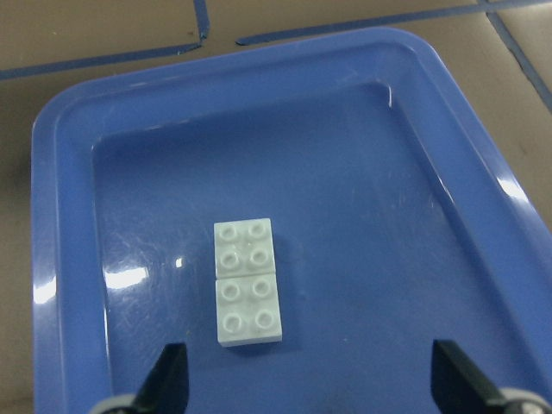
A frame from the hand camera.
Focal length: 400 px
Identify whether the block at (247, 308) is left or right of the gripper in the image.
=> Left.
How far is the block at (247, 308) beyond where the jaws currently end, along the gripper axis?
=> 4.8 cm.
